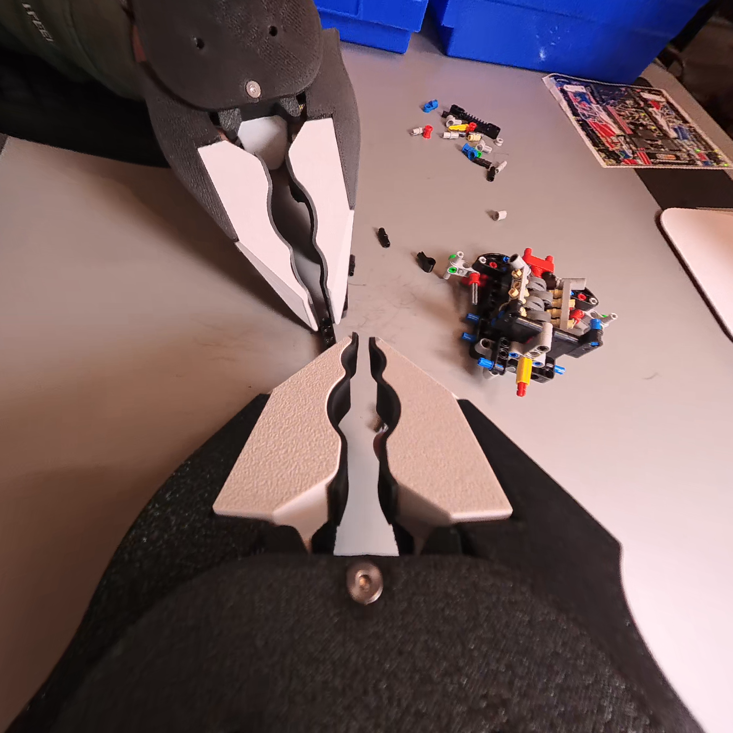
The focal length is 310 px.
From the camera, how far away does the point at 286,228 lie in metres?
0.225

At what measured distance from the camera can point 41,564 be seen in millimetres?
131

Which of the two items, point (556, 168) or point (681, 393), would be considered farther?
point (556, 168)

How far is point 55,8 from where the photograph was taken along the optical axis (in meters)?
0.169

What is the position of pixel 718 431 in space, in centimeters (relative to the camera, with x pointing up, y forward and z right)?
(-4.5, 21.3, 24.4)

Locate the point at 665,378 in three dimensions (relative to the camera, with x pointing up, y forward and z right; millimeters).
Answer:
(-9, 225, 218)

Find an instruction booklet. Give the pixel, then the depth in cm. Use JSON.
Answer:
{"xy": [634, 123], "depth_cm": 37.4}

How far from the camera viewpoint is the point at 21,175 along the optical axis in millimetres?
207

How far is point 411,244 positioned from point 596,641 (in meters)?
0.237

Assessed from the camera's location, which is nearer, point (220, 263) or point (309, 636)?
point (309, 636)

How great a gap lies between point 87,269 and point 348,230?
16.3 centimetres

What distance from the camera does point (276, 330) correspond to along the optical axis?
7.55 inches

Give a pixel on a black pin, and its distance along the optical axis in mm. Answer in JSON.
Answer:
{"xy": [383, 237], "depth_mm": 231}

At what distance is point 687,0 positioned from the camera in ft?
1.092

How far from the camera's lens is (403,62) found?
0.347m

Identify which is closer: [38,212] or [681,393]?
[38,212]

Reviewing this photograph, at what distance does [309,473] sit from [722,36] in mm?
4787

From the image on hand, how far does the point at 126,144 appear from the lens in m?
0.218

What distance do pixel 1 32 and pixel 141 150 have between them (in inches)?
4.03
